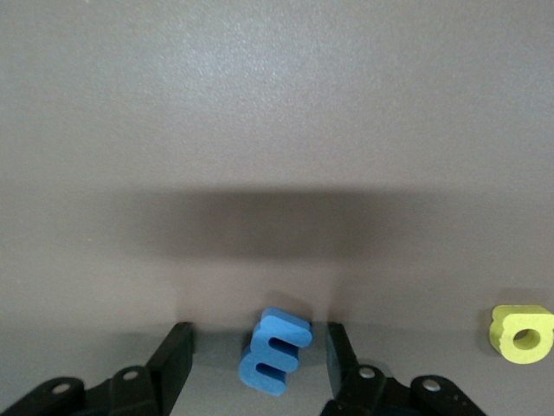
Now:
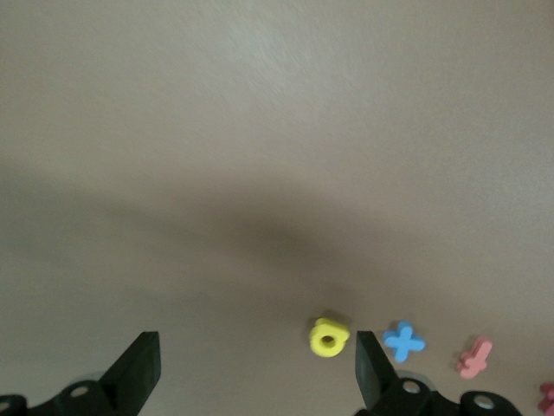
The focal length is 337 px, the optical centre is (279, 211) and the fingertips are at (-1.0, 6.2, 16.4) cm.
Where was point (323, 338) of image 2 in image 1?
[517, 336]
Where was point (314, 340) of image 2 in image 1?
[505, 344]
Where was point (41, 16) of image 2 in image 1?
out of view
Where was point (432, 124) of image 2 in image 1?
out of view
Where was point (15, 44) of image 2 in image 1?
out of view
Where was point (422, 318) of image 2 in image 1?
out of view
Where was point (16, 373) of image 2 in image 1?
out of view
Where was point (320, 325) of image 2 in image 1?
[507, 318]
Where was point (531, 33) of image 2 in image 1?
out of view
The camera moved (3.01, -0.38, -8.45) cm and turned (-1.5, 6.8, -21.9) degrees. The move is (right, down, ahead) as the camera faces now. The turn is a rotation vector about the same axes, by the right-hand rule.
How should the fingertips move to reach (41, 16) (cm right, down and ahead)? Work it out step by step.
Match in image 1: out of view, so can't triangulate
Estimated depth ≈ 19.4 cm
Right of the camera ≈ -13.9 cm
Down from the camera ≈ -11.3 cm
Offset = (right, down, depth) − fingertips = (-13.9, -11.3, 19.4) − (-1.0, 6.2, 16.4) = (-12.9, -17.5, 3.0) cm
If I closed now, would that point be between the fingertips? no
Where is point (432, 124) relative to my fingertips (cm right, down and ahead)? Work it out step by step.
Match in image 1: out of view, so can't triangulate
Estimated depth ≈ 21.4 cm
Right of the camera = (x − centre x) × depth ÷ focal length = (432 − 279) × 21.4 ÷ 337 = 9.7 cm
Down from the camera = (y − centre y) × depth ÷ focal length = (124 − 211) × 21.4 ÷ 337 = -5.5 cm
Offset = (right, down, depth) − fingertips = (9.7, -5.5, 21.4) − (-1.0, 6.2, 16.4) = (10.7, -11.7, 5.0) cm
If I closed now, would that point be between the fingertips? no
